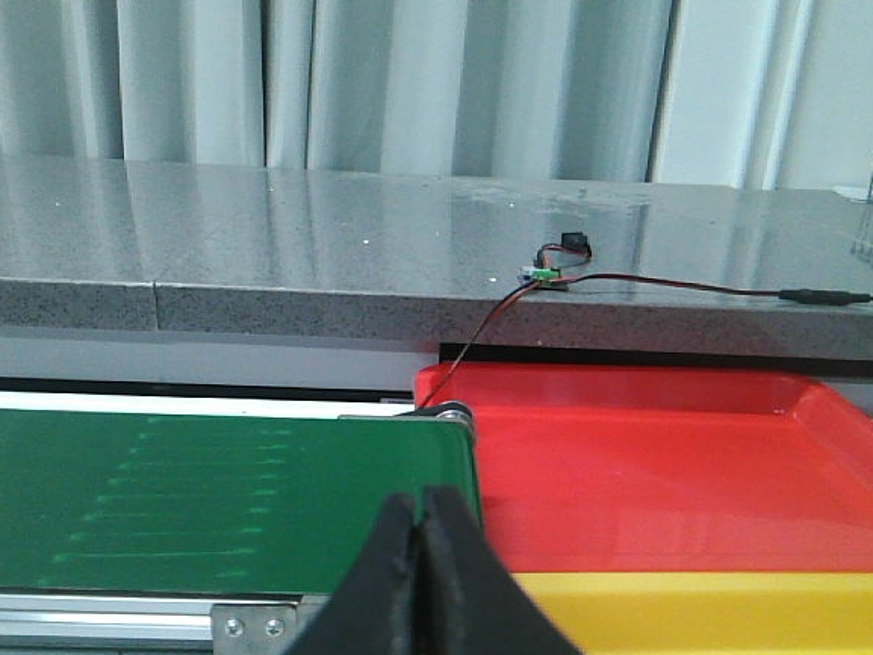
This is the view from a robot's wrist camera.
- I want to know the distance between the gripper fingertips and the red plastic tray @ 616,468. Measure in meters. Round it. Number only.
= 0.43
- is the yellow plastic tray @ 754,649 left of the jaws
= no
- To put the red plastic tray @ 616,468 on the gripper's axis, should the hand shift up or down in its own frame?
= down
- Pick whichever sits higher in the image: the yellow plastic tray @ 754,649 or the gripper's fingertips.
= the gripper's fingertips
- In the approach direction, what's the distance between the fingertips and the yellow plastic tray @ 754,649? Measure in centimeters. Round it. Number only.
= 19
